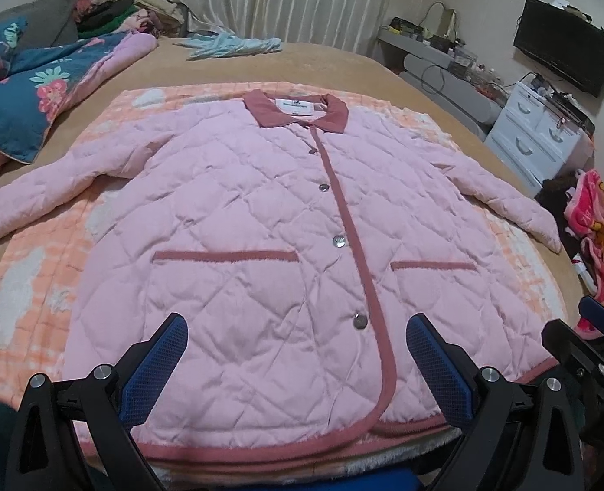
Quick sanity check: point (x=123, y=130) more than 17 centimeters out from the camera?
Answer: yes
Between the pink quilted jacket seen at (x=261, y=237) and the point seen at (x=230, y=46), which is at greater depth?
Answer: point seen at (x=230, y=46)
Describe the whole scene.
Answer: A pink quilted jacket with darker pink trim is spread out on a bed, over an orange and white patterned cloth. Two gripper fingers with blue pads reach in from the bottom of the view. Behind the bed are a curtain, a white drawer unit and a dark wall-mounted screen.
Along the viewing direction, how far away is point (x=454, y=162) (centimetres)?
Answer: 49.0
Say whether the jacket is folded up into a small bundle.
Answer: No, the jacket is spread out flat.
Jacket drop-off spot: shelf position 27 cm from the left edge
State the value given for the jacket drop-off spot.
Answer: The jacket drop-off spot is given as 27 cm from the left edge.
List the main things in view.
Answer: In view are a pink quilted jacket, a bed, an orange and white patterned cloth, a floral-patterned fabric item, a light blue cloth, a curtain, a white drawer unit, a dark screen and black grippers with blue pads.
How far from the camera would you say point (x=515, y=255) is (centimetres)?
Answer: 39.8
